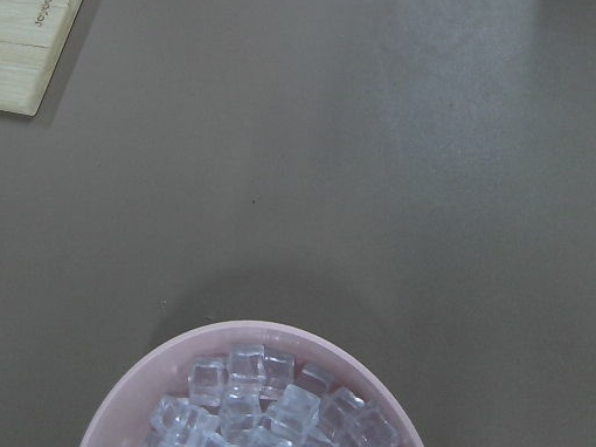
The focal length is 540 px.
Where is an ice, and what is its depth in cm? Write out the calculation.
Position in the image: (206, 382)
Edge pixels: (207, 357), (207, 405)
Size in pixels = 405 - 357 = 48 px
Physical size ≈ 2.9 cm
Depth = focal length × physical size / size in pixels = 540 × 2.9 / 48 = 32.6 cm
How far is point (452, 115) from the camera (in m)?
0.425
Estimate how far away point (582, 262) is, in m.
0.371
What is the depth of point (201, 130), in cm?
46.6
